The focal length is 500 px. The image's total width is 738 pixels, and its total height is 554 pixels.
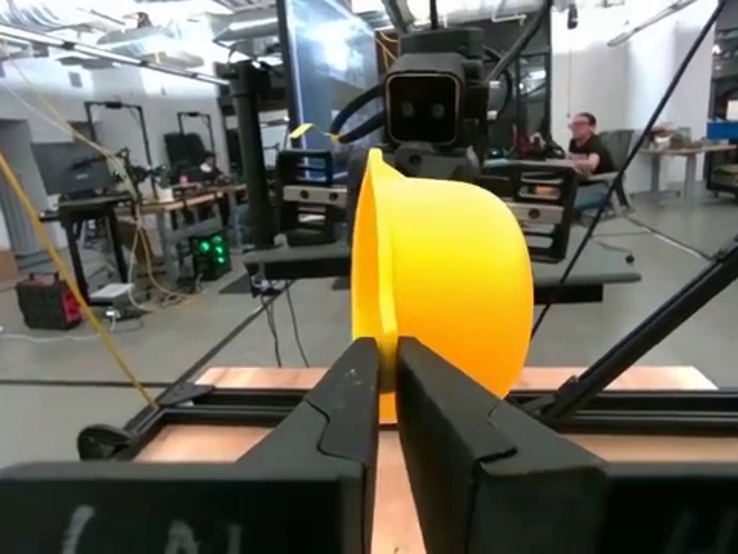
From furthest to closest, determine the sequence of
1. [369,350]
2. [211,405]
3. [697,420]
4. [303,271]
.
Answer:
[303,271] → [211,405] → [697,420] → [369,350]

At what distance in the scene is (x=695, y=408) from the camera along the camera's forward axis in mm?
600

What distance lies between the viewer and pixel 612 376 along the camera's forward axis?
0.57m

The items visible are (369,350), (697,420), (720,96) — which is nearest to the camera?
(369,350)

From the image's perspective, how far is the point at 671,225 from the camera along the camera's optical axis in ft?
17.31

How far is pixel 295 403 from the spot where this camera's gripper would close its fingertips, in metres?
0.60

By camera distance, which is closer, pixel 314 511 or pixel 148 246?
pixel 314 511

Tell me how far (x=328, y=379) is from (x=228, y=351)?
10.958ft

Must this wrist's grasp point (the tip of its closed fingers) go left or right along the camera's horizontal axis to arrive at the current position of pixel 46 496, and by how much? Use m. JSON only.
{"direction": "left", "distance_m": 0.027}

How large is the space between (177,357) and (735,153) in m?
6.14

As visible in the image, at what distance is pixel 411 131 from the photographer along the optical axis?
0.30m

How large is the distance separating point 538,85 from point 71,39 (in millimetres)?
4923

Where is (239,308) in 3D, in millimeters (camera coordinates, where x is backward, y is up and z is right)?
(-4151, -266, -1102)

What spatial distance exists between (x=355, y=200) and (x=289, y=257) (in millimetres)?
785

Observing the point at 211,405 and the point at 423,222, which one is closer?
the point at 423,222

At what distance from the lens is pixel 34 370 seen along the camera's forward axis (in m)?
3.15

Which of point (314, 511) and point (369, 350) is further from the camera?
point (369, 350)

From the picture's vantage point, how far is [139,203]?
4.52 m

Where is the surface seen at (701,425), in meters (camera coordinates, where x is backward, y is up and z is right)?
(-0.566, -0.164, 0.368)

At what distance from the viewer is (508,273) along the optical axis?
142 millimetres

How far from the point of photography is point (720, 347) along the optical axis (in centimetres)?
277.3

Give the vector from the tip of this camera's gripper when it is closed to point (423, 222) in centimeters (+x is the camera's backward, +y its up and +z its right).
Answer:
(-3.3, 3.6, 1.2)

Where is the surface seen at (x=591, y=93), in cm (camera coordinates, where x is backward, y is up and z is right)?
(-571.5, 206.0, 248.0)

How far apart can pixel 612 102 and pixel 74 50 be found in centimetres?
576.3

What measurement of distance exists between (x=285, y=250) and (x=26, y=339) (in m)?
3.71

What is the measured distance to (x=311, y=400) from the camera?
2.93 inches

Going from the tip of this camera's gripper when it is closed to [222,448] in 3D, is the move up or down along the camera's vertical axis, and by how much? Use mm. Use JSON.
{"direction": "down", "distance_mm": 194}
